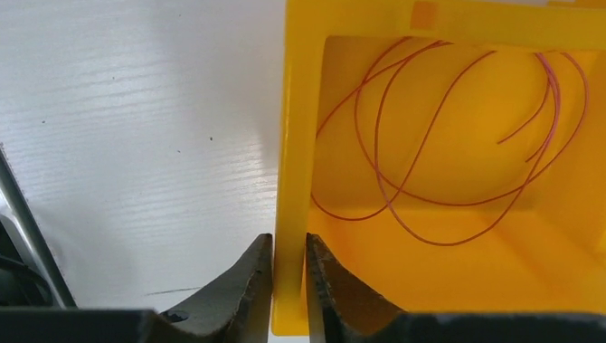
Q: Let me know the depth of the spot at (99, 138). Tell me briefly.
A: Close to 7.4 in.
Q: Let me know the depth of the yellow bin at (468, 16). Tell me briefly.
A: Close to 4.4 in.
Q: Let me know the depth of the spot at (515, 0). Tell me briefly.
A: Close to 7.3 in.
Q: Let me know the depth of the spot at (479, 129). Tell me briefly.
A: Close to 8.2 in.
